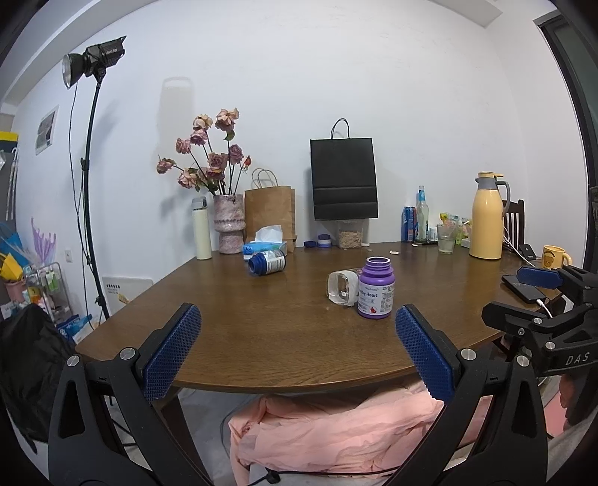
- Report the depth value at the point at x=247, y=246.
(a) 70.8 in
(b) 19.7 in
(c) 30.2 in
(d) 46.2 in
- c
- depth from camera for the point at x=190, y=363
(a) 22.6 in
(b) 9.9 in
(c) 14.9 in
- b
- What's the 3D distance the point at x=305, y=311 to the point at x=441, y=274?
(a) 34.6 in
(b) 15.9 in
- b
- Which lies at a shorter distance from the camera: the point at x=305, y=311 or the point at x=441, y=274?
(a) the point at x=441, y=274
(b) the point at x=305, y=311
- b
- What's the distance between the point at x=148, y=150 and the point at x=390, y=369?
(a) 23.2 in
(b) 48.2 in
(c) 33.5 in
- b
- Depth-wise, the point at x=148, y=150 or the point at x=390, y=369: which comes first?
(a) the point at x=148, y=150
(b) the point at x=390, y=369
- b
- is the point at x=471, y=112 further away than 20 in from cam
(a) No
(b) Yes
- b
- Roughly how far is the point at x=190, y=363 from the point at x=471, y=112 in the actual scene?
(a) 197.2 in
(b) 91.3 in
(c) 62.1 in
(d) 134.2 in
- c
